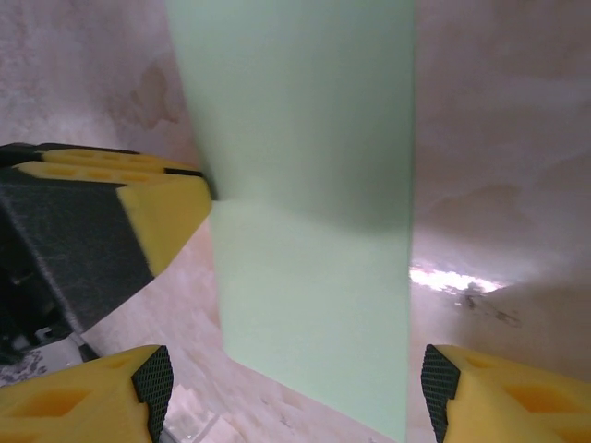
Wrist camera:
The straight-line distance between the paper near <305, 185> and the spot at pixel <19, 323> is 0.11 meters.
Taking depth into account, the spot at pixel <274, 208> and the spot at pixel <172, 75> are 0.08 meters apart.
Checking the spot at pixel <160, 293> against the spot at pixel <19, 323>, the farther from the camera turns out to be the spot at pixel <160, 293>.
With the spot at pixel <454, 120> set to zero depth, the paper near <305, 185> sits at 0.04 meters.
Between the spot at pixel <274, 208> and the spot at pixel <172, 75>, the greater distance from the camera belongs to the spot at pixel <172, 75>.
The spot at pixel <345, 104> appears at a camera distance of 0.10 meters.
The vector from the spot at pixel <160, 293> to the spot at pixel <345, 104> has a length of 0.19 meters.
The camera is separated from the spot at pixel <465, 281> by 0.09 meters.
